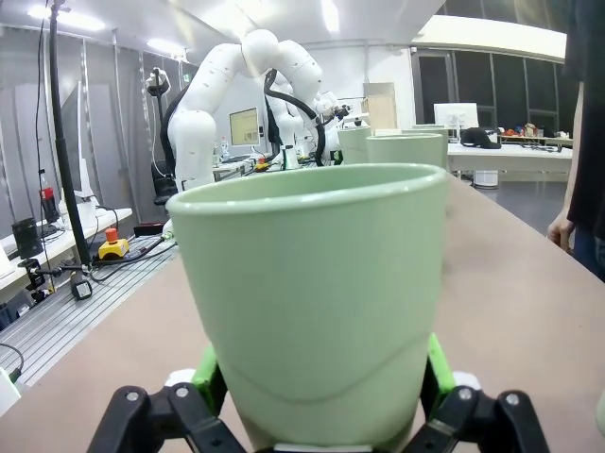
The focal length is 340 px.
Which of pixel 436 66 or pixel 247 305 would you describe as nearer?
pixel 247 305

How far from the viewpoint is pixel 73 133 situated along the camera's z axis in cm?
90.1

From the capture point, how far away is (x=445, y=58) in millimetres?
4744

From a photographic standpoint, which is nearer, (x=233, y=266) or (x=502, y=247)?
(x=233, y=266)

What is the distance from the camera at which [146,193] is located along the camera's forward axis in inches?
183.32

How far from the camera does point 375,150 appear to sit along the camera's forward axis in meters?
0.349

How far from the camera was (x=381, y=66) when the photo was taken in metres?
5.082

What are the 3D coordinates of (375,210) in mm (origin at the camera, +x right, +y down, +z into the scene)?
(14, -5, 61)

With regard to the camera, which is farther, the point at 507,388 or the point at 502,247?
the point at 502,247

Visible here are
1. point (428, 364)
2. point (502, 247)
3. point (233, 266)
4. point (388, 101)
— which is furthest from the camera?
point (388, 101)

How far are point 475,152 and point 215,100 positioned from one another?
1414 mm

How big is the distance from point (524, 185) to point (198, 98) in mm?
5609

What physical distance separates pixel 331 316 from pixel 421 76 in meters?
5.972

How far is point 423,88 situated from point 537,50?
229.4 centimetres

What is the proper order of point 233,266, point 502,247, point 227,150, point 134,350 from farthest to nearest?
point 227,150
point 502,247
point 134,350
point 233,266

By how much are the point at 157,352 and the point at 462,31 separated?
6.046 meters

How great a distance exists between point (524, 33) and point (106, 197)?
6.872 m

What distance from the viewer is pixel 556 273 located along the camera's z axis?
0.331m

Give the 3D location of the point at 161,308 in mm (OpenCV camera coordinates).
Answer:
(-167, 83, 371)

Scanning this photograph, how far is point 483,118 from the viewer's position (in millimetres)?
4941

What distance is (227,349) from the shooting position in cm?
8.1

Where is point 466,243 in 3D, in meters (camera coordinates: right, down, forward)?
(0.241, 0.008, 0.455)

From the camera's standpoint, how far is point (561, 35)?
3794 millimetres
